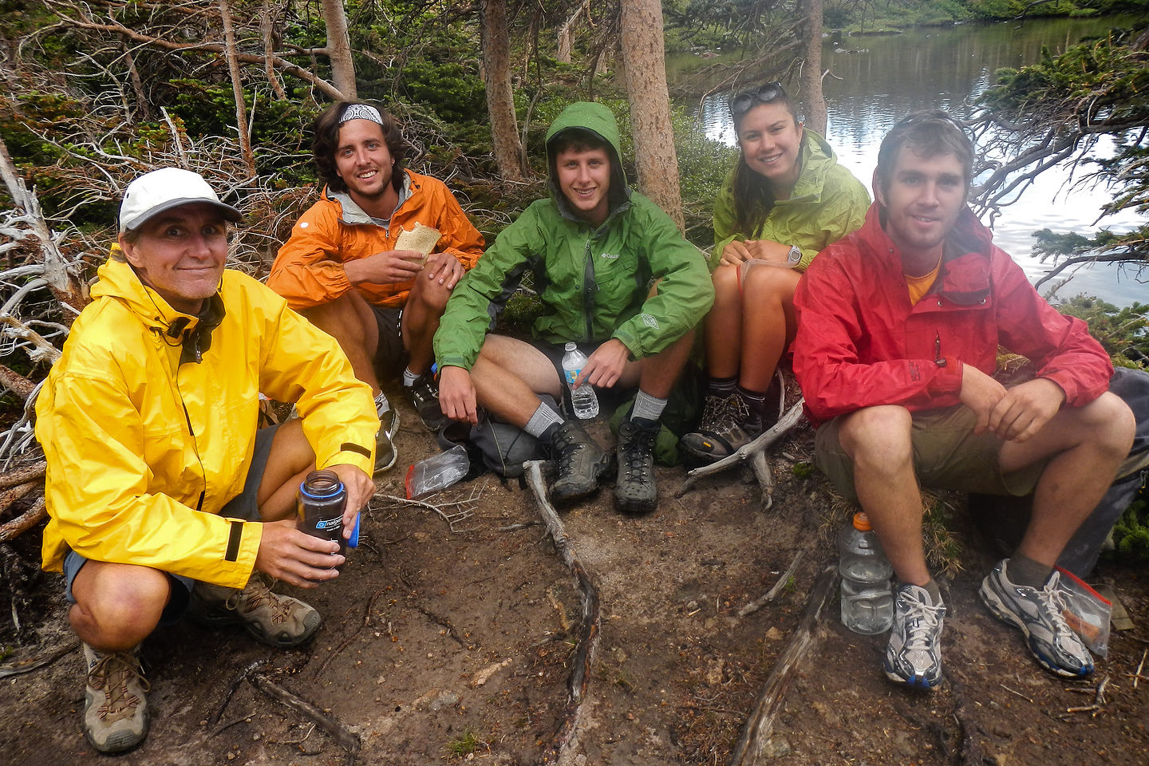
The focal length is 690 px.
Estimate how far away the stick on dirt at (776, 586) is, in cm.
293.2
